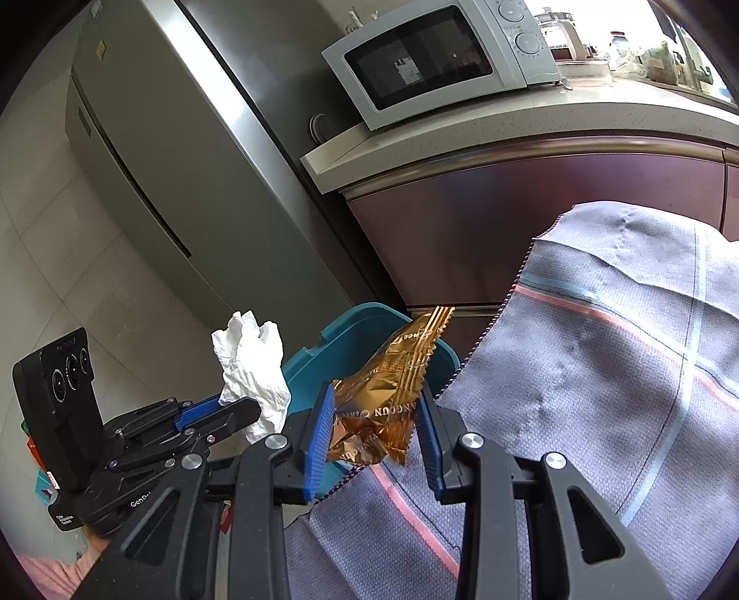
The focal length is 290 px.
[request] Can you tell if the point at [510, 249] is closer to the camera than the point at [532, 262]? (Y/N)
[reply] N
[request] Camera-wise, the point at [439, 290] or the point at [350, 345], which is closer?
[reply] point at [350, 345]
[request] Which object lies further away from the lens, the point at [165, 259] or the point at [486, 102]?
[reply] point at [165, 259]
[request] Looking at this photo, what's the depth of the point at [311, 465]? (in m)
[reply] 0.072
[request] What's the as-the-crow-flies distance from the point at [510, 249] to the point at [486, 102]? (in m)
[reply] 0.275
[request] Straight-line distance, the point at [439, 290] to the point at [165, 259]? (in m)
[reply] 0.941
